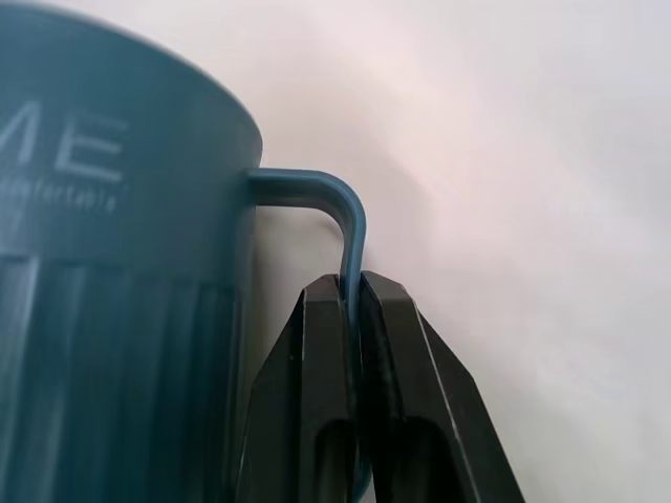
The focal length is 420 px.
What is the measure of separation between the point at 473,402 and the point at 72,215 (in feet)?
0.217

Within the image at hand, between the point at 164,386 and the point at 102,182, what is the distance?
1.34 inches

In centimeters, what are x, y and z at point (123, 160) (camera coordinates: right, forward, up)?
(-3.4, 6.8, 1.5)

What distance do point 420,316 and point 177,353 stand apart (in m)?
0.042

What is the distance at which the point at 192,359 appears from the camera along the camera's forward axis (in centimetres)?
7.0

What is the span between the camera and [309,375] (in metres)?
0.061

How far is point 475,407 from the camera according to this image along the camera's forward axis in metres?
0.060

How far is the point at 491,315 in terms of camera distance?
0.111 metres

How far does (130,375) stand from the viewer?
0.209 ft

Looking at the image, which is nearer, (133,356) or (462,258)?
(133,356)

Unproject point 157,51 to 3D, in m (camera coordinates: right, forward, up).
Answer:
(-0.032, 0.075, 0.037)

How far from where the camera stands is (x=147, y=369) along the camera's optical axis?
2.53 inches

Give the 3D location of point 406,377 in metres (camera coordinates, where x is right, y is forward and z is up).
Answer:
(0.011, 0.061, -0.019)

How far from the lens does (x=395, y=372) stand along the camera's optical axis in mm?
61

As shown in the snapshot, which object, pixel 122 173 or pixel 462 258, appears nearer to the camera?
pixel 122 173

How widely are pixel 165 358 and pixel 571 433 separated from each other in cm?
9.6

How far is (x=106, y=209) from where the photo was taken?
6.5cm

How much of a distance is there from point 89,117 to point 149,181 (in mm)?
13

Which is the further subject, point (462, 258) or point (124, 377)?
point (462, 258)

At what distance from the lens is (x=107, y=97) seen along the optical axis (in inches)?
2.70
